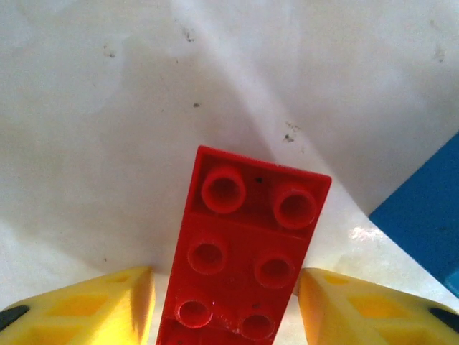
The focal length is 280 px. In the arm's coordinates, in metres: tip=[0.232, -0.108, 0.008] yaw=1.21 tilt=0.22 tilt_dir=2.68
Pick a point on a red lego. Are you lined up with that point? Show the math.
Red lego: at (252, 211)
Going straight down, the gripper lands at: (227, 278)
Gap right in the picture ~ 0.006 m
Gap up in the picture ~ 0.028 m
Picture right, in the arm's axes = (cos(yaw), sin(yaw)) = (cos(1.21), sin(1.21)) = (0.353, 0.936)
Picture up, in the arm's axes = (-sin(yaw), cos(yaw)) = (-0.936, 0.353)
Move = gap right * picture right + gap up * picture up = 0.006 * (0.353, 0.936) + 0.028 * (-0.936, 0.353) = (-0.024, 0.015) m
New position = tip + move = (0.232, -0.108) + (-0.024, 0.015) = (0.208, -0.093) m
Distance to move = sqrt((-0.024)**2 + 0.015**2) = 0.028 m
Lined up (within 0.02 m)? 0.028 >= 0.02, so no
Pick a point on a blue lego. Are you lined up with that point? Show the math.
Blue lego: at (418, 215)
Going straight down, the gripper lands at: (227, 278)
Gap right in the picture ~ 0.048 m
Gap up in the picture ~ 0.028 m
Picture right, in the arm's axes = (cos(yaw), sin(yaw)) = (cos(1.21), sin(1.21)) = (0.353, 0.936)
Picture up, in the arm's axes = (-sin(yaw), cos(yaw)) = (-0.936, 0.353)
Move = gap right * picture right + gap up * picture up = 0.048 * (0.353, 0.936) + 0.028 * (-0.936, 0.353) = (-0.009, 0.055) m
New position = tip + move = (0.232, -0.108) + (-0.009, 0.055) = (0.223, -0.053) m
Distance to move = sqrt((-0.009)**2 + 0.055**2) = 0.056 m
Lined up (within 0.02 m)? 0.056 >= 0.02, so no
